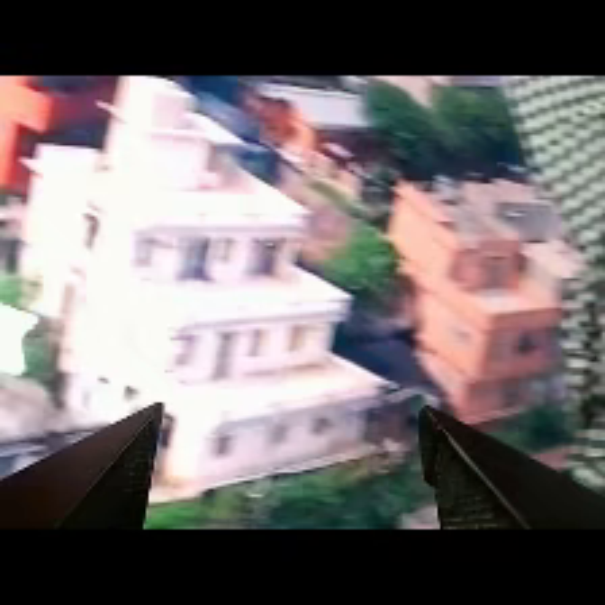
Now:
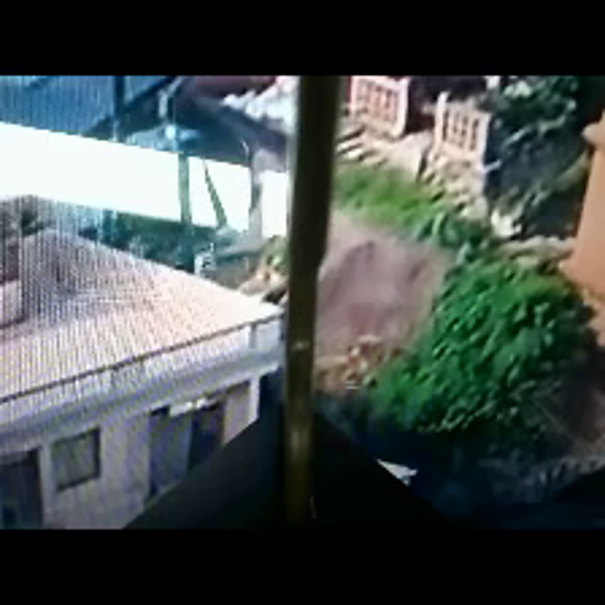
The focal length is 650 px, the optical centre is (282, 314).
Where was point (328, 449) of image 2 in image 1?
on the gripper
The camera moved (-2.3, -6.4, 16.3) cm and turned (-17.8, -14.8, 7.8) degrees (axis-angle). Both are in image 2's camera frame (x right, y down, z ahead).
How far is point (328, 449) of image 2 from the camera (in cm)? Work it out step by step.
Match in image 1: it moves with the camera, so can't triangulate
Estimated depth ≈ 12.7 cm
